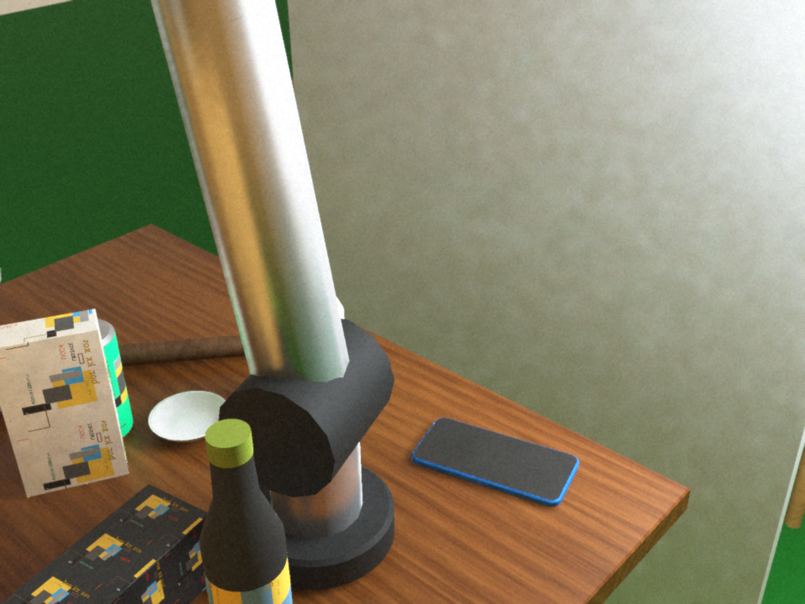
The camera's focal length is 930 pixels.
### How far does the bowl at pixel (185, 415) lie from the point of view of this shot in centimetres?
99.3

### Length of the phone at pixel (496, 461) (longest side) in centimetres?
15.5

